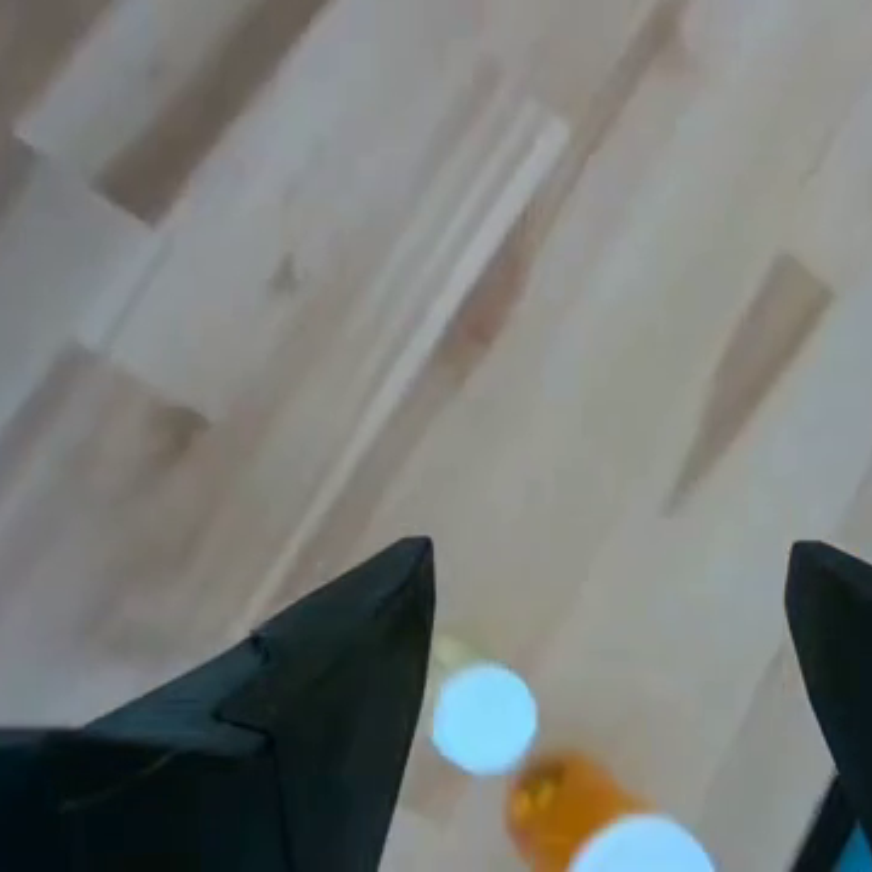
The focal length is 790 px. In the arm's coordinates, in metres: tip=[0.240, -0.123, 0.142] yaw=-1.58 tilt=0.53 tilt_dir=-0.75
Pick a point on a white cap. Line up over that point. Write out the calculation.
White cap: pixel (488, 713)
Where the gripper would land: (399, 515)
Error right in the image: about 0.013 m
Error up in the image: about -0.051 m
Image right, in the arm's axes = (cos(yaw), sin(yaw)) = (cos(-1.58), sin(-1.58)) = (-0.009, -1.000)
Image up, in the arm's axes = (-sin(yaw), cos(yaw)) = (1.000, -0.009)
Move = error right * image right + error up * image up = 0.013 * (-0.009, -1.000) + (-0.051) * (1.000, -0.009) = (-0.051, -0.013) m
Target = tip + move = (0.240, -0.123) + (-0.051, -0.013) = (0.189, -0.136) m
Length of the move = sqrt((-0.051)^2 + (-0.013)^2) = 0.053 m
Lined up to begin with (within 0.02 m)? 0.053 >= 0.02, so no
